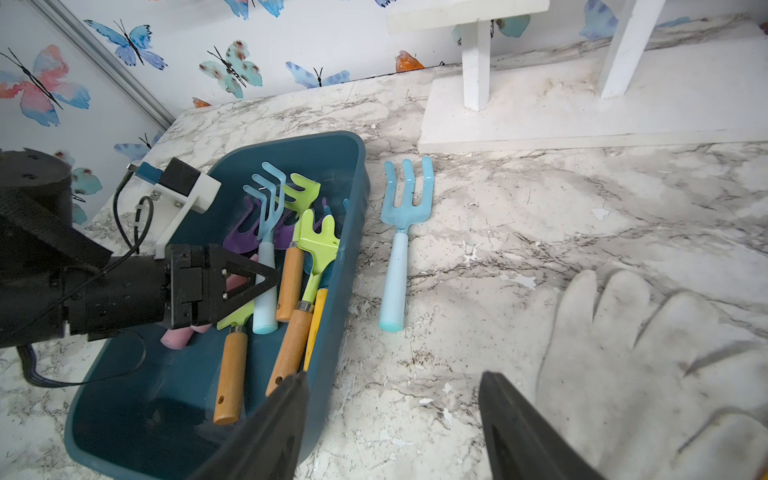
If only the left half of the picture were kept, would the white glove be cropped out?
yes
Say someone nudges the white glove straight toward the middle of the picture. Would it slide left or right?
left
In image coordinates where y increases downward, which object has the bigger y value: the white glove or the green heads?
the white glove
Would a student be correct in claiming the camera is closer to the green heads than to the white glove?
no
First claim: the green heads is closer to the camera than the white glove. Second claim: the white glove is closer to the camera than the green heads. Which should be accepted, the second claim or the first claim?
the second claim
